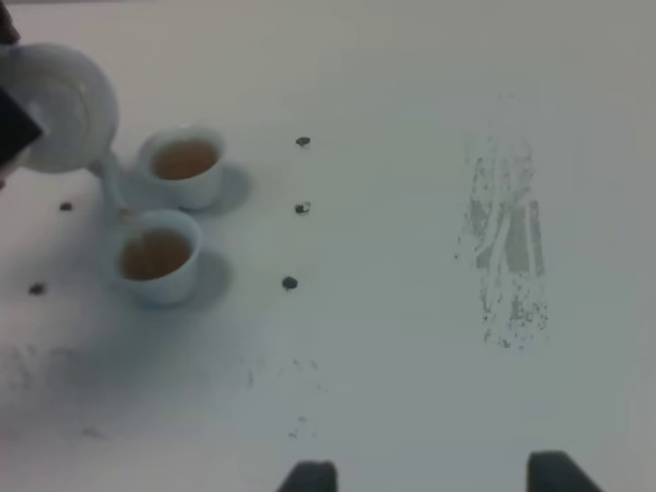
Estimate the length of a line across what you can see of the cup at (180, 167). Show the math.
True span ≈ 5.3 cm
Edges: (139, 167), (221, 167)
Span in the image = 221 − 139 = 82 px
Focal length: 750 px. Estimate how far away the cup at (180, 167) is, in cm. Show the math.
Depth = focal length × true span ÷ span in the image = 750 × 5.3 ÷ 82 = 48.5 cm
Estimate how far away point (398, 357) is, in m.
0.442
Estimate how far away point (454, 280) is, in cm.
47.8
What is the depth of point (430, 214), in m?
0.516
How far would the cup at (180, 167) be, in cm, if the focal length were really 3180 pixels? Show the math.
Depth = focal length × true span ÷ span in the image = 3180 × 5.3 ÷ 82 = 205.5 cm
